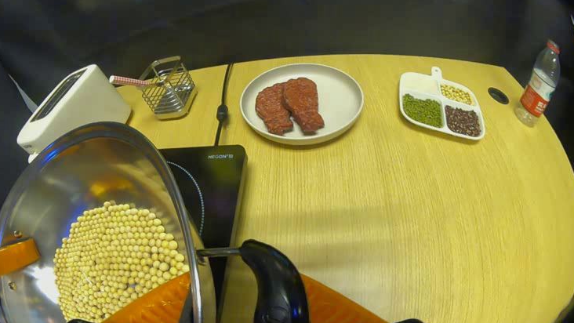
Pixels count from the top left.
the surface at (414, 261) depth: 10 inches
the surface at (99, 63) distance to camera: 19 inches
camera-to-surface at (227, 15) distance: 18 inches
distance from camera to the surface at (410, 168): 13 inches
